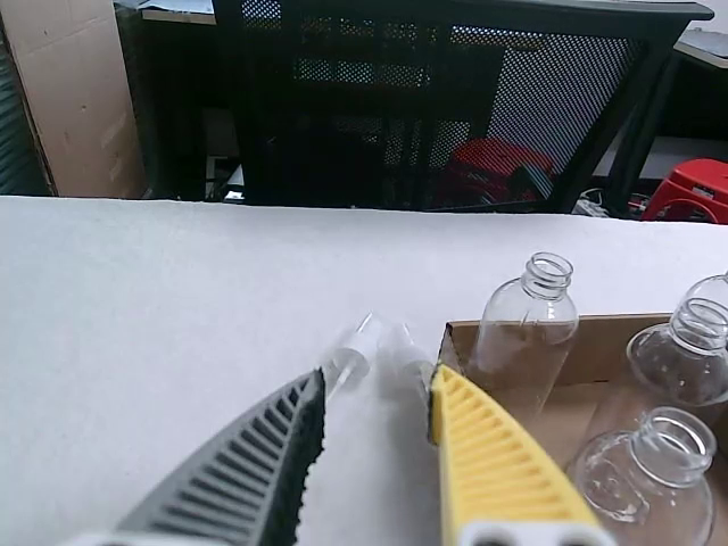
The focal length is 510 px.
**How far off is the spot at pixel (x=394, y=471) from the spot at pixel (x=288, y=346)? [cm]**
11.4 centimeters

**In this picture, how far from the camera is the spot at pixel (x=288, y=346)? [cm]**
34.8 centimeters

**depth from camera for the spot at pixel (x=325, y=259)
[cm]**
43.7 centimeters

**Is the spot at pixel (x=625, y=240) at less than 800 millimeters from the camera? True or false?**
true

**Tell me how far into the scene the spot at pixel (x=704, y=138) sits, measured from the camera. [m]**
2.343 meters

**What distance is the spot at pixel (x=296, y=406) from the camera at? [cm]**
11.2 centimeters

